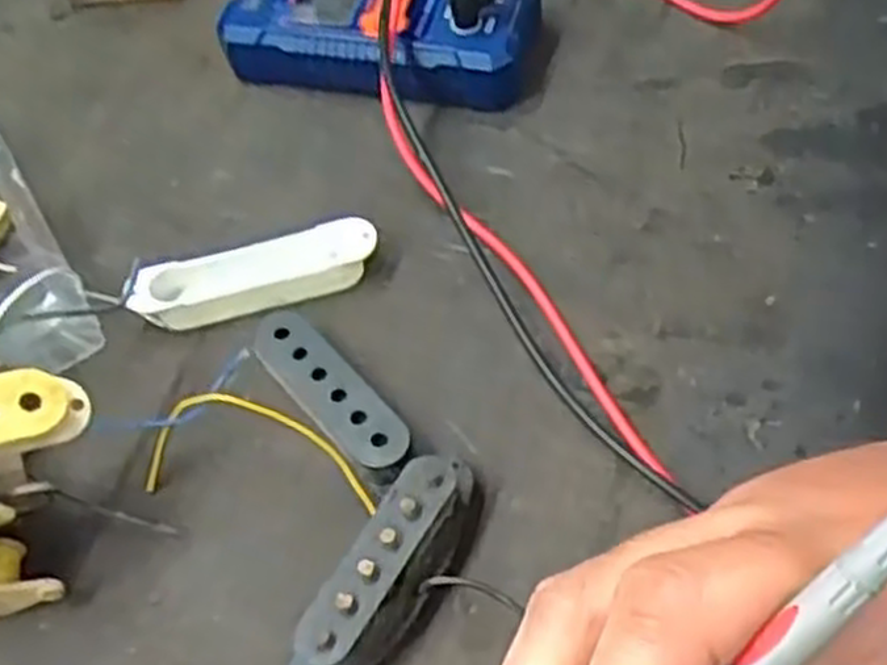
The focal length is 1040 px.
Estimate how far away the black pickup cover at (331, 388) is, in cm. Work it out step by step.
Opposite edges: (261, 321), (401, 469)
Real size ≈ 6.2 cm
Size in the image = √((401 − 261)² + (469 − 321)²) = 204 px
Distance from the camera = focal length × real size ÷ size in the image = 1040 × 6.2 ÷ 204 = 31.6 cm
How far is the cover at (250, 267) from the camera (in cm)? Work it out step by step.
Opposite edges: (123, 305), (378, 242)
Real size ≈ 8.7 cm
Size in the image = √((378 − 123)² + (305 − 242)²) = 263 px
Distance from the camera = focal length × real size ÷ size in the image = 1040 × 8.7 ÷ 263 = 34.4 cm
